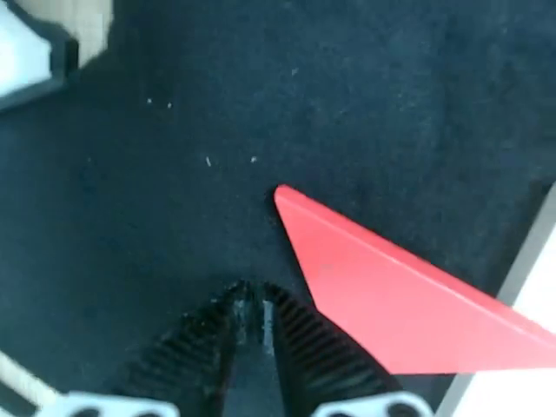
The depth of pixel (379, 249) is 5.0in.
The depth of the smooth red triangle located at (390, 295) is 5.4in.
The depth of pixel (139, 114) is 4.5in.
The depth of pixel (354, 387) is 3.1in.
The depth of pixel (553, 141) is 4.3in.
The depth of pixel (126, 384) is 3.1in.
